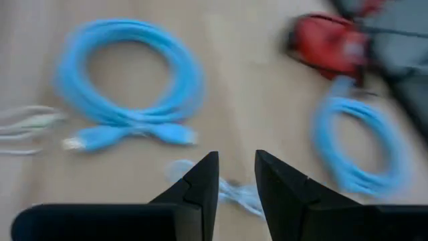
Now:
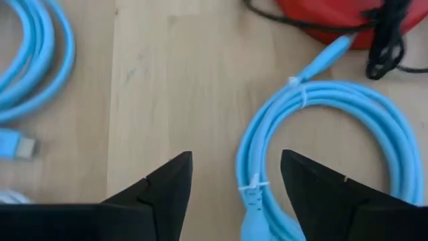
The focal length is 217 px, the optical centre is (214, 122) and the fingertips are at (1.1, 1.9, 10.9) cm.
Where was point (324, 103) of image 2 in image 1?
[347, 110]
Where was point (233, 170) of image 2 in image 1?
[312, 148]
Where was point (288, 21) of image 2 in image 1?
[313, 66]
